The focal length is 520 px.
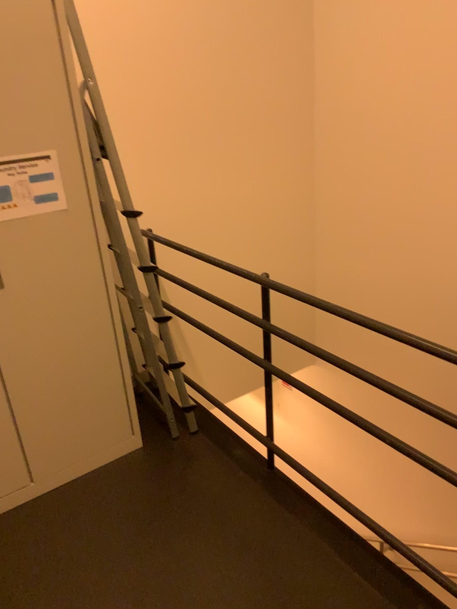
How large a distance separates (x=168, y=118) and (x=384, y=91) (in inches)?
44.1

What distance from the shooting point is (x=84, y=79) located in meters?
1.86

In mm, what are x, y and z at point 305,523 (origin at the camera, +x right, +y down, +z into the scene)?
(289, 818, 1962)

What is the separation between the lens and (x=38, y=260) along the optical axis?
1934mm

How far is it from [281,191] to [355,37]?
919 mm

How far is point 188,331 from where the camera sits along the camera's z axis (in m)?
3.10

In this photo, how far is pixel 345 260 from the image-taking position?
10.7 feet

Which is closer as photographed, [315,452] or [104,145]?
[104,145]

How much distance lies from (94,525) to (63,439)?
384mm

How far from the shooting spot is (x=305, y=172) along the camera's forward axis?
3.27 meters

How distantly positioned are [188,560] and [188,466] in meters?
0.50

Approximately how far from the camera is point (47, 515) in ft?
6.89

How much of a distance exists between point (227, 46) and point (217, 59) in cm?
9

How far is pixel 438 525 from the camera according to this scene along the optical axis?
10.6 ft

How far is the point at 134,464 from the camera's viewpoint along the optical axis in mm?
2347

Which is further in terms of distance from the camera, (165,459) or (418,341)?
(165,459)

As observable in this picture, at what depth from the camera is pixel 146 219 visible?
107 inches

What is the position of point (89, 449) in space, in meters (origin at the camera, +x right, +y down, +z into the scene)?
(-0.61, 0.64, 2.31)

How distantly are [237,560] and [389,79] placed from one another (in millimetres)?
2326

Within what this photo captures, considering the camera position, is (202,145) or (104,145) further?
(202,145)

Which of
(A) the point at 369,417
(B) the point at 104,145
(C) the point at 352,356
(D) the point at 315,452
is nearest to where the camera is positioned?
(B) the point at 104,145

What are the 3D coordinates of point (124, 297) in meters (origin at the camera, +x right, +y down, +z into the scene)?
(-0.49, -0.03, 2.42)

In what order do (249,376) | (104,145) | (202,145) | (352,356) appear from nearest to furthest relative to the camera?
(104,145) → (202,145) → (352,356) → (249,376)
